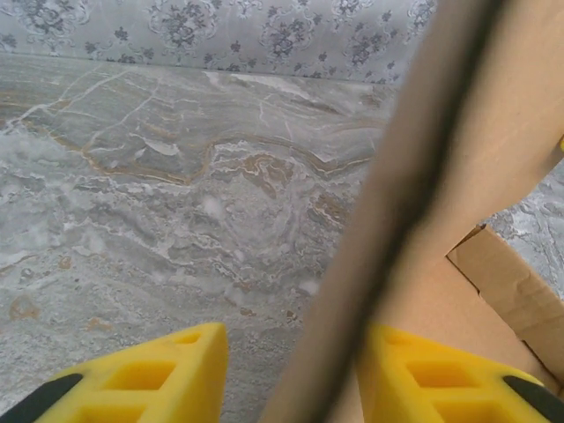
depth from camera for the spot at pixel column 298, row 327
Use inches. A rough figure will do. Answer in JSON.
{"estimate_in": 10}
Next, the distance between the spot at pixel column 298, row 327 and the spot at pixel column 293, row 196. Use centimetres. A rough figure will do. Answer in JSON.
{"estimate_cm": 12}
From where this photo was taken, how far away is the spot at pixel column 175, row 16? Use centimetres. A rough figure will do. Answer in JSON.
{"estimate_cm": 33}
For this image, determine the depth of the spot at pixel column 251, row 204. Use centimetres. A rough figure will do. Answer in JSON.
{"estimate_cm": 30}
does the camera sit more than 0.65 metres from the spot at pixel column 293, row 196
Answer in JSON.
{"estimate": false}
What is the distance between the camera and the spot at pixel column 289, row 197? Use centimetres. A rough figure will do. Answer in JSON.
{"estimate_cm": 32}
